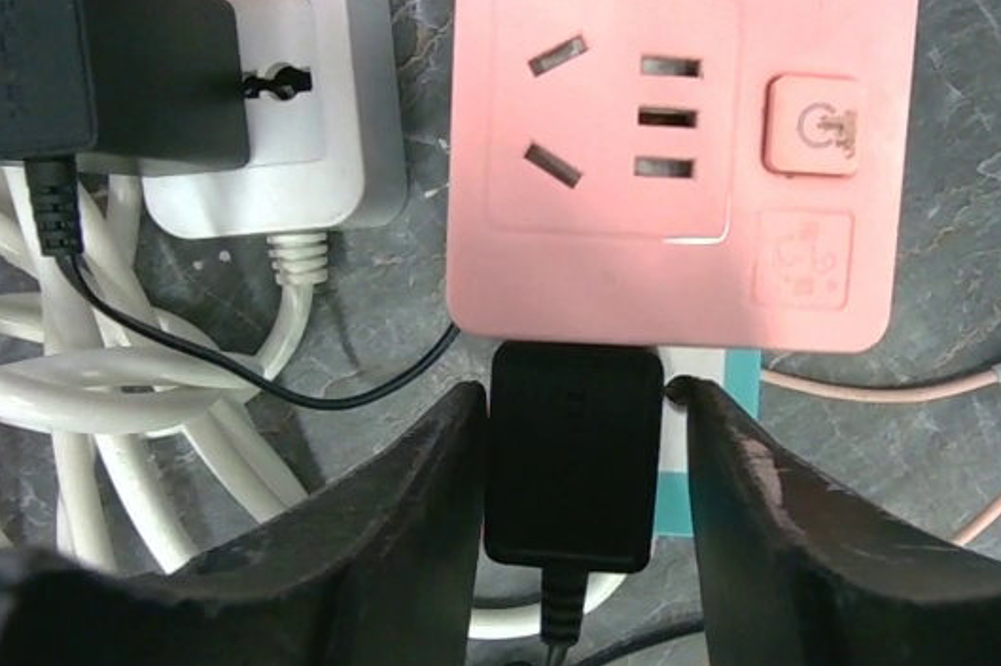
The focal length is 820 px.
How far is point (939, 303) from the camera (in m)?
0.197
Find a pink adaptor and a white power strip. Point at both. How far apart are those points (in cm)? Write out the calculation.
Pink adaptor: at (685, 12), depth ≈ 10.2 cm
White power strip: at (318, 182), depth ≈ 17.0 cm
Offset across the image ≈ 7.0 cm
Depth offset = 17.0 − 10.2 = 6.8 cm
Distance = √(offset across the image² + depth offset²) = √(7.0² + 6.8²) = 9.8 cm
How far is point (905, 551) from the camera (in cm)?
7.5
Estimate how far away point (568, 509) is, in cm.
12.2
